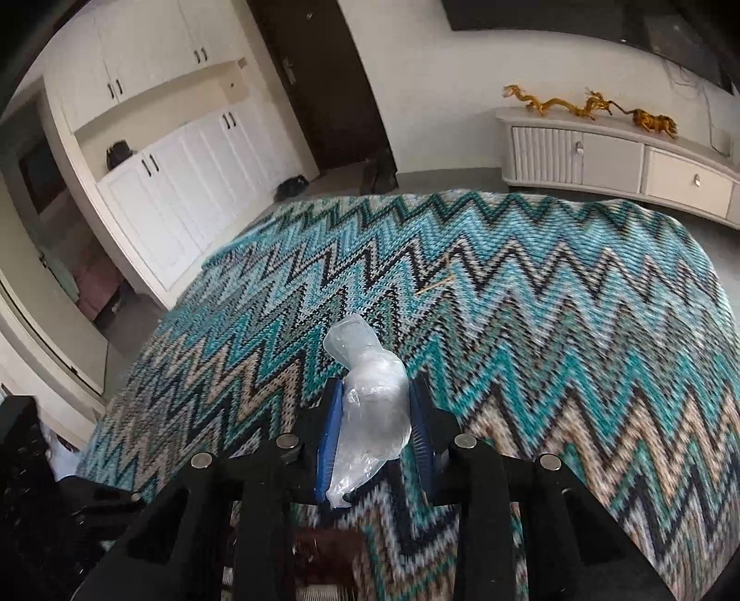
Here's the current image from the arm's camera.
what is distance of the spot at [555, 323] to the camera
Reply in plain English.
The spot at [555, 323] sits 15 cm from the camera.
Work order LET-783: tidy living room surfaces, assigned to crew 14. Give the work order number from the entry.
LET-783
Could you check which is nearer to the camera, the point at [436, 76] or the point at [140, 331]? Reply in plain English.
Checking the point at [436, 76] against the point at [140, 331], the one with less depth is the point at [436, 76].
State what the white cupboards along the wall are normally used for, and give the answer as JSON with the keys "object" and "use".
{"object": "white cupboards", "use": "storing household items"}
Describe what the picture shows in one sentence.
A black gripper with blue finger pads is held over a zigzag-patterned fabric surface in a room with white cupboards, a dark door and a low cabinet with golden figurines on it.
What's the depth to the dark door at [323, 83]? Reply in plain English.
Measured from the camera, the dark door at [323, 83] is 164 cm away.
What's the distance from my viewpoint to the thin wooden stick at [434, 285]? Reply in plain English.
From where the picture was taken, the thin wooden stick at [434, 285] is about 20 cm away.
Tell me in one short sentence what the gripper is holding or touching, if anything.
The gripper is holding a crumpled piece of clear plastic.
